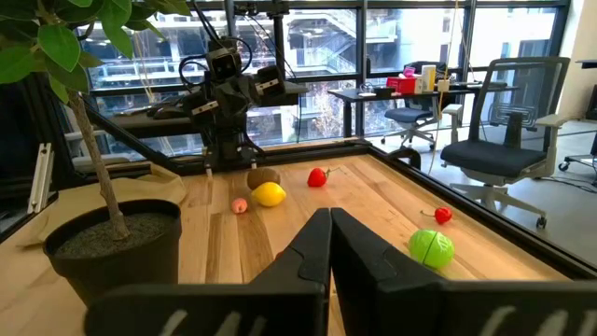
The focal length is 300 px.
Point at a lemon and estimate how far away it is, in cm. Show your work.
Position in the image: (268, 194)
Endpoints: (261, 184), (277, 204)
Span in the image = √((277 − 261)² + (204 − 184)²) = 26 px
True span ≈ 4.3 cm
Depth = focal length × true span / span in the image = 300 × 4.3 / 26 = 49.6 cm
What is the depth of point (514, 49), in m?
3.85
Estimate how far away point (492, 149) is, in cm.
186.9
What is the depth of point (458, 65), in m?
3.84
